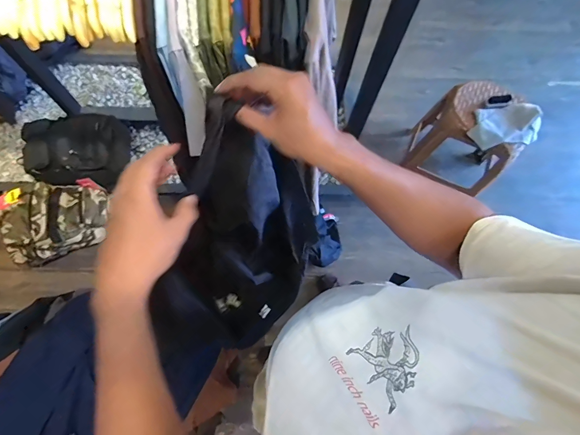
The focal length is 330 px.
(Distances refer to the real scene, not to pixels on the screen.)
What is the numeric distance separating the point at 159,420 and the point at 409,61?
6.959 ft

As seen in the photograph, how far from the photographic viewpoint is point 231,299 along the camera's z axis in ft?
2.85

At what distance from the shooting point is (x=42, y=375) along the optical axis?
2.399ft

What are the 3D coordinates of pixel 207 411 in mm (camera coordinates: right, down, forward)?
(-212, 498, 844)

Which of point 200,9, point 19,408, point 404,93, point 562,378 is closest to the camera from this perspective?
point 562,378

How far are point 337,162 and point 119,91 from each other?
1.70 m

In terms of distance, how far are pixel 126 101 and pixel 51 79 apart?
13.80 inches

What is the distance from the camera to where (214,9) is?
56.9 cm

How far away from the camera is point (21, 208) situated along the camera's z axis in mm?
1310

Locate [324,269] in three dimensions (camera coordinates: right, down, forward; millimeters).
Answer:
(154, 234, 1505)

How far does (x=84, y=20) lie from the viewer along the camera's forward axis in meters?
0.56

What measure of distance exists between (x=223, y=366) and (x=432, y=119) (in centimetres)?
146.9

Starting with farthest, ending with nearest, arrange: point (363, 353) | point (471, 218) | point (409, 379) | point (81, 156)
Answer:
point (81, 156) > point (471, 218) > point (363, 353) > point (409, 379)

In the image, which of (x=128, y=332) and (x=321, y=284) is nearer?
(x=128, y=332)

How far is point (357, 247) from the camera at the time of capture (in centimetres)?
158.6

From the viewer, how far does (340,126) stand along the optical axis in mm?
1707

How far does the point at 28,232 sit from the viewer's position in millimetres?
1285

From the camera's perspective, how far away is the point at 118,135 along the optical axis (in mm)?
1445

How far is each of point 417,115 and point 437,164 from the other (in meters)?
0.37

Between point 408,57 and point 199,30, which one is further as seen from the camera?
point 408,57

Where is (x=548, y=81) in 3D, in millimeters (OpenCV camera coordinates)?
(1499, -790, 1990)

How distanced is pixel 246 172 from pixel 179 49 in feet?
0.94

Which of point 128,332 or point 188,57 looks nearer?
point 128,332
